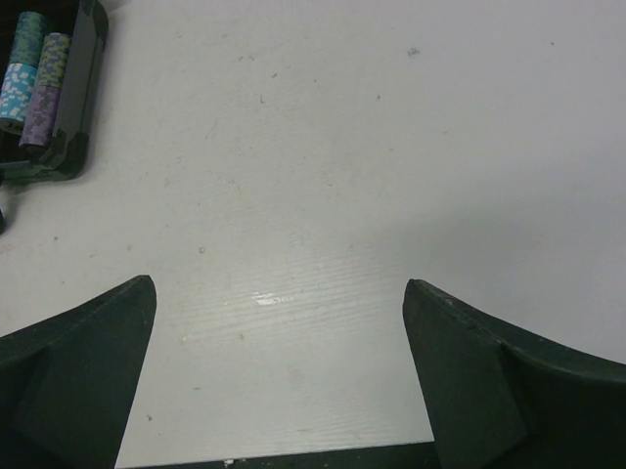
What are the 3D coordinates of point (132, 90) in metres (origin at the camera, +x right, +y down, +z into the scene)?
(-0.198, -0.158, 0.451)

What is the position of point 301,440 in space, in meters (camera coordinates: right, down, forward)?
(-0.009, 0.157, 0.322)

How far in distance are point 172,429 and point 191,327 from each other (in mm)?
84

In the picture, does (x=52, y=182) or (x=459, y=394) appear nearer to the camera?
(x=459, y=394)

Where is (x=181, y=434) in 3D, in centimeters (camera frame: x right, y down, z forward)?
(-10.9, 16.6, 34.3)

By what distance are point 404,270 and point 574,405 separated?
0.902ft

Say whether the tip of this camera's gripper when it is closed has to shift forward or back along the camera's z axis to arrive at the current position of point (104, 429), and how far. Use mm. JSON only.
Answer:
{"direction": "back", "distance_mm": 45}

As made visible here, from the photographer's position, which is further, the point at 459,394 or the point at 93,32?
the point at 93,32

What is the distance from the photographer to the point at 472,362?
0.097 m

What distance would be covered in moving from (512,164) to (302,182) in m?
0.169

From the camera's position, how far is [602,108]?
13.22 inches

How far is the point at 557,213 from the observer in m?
0.324

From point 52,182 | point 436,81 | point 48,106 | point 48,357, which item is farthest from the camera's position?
point 52,182

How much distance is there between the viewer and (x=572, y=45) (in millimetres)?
354

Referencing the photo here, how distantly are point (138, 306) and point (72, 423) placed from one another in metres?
0.044

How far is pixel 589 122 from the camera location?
335 mm

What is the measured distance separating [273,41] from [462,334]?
1.299 ft

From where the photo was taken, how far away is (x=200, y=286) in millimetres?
373

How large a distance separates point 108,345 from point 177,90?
0.387m

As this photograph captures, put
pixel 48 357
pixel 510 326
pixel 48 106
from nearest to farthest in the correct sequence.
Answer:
pixel 48 357
pixel 510 326
pixel 48 106

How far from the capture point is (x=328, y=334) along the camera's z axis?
1.109ft

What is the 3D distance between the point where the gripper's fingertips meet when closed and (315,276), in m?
0.205

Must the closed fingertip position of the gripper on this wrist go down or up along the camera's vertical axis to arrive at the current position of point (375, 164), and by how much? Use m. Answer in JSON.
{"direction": "up", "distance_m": 0.078}

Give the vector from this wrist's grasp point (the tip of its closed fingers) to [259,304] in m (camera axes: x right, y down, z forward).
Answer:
(-0.033, 0.041, 0.208)

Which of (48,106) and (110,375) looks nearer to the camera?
(110,375)

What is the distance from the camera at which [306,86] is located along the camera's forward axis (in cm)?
40.1

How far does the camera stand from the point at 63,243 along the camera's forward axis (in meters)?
0.420
